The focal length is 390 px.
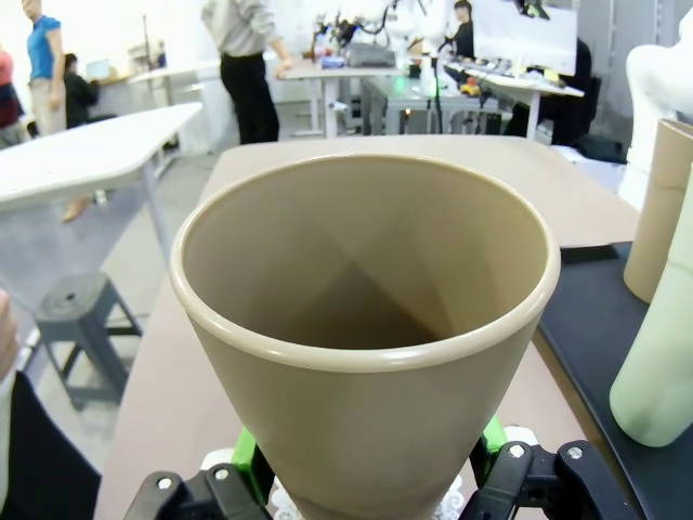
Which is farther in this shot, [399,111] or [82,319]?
[399,111]

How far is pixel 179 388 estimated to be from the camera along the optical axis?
237mm

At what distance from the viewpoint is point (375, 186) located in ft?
0.38

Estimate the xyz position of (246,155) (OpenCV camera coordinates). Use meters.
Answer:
(-0.163, -0.182, 0.612)

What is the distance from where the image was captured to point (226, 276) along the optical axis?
9.9cm

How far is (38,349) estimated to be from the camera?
1.30 meters

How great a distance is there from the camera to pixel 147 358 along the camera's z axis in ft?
0.85

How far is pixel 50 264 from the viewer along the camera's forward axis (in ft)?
6.42

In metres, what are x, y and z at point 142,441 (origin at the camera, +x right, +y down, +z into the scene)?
(-0.124, 0.106, 0.201)

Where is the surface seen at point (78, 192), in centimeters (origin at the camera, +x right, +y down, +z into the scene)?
(-54.8, -15.4, 66.8)

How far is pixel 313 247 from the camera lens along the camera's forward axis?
4.71 inches

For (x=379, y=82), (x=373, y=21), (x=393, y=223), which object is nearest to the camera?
(x=393, y=223)

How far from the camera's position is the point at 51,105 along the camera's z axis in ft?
6.53

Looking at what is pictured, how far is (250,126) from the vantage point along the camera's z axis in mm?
2157

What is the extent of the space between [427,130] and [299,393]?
85.79 inches

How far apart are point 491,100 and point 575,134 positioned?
0.97 meters

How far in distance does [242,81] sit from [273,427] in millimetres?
2234

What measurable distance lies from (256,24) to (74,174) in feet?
4.70

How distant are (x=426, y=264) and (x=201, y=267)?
6.7 centimetres

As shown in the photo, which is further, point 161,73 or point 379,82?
point 161,73

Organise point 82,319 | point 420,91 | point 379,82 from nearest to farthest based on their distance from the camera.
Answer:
point 82,319
point 420,91
point 379,82

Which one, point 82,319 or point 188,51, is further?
point 188,51

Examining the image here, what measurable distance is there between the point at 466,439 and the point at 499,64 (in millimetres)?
2375
